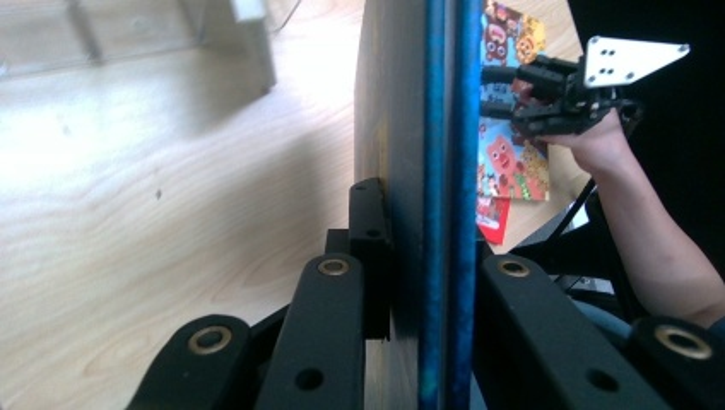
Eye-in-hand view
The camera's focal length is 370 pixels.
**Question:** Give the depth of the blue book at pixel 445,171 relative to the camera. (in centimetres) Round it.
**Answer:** 6

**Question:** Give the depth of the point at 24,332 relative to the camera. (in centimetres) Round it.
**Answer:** 26

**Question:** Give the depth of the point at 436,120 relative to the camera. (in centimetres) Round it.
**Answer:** 6

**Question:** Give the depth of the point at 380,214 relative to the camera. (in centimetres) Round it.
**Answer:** 10

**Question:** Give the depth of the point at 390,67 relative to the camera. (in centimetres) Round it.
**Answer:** 10

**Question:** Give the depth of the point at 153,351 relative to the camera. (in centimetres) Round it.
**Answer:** 29

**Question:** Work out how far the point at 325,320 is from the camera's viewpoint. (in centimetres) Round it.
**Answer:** 6

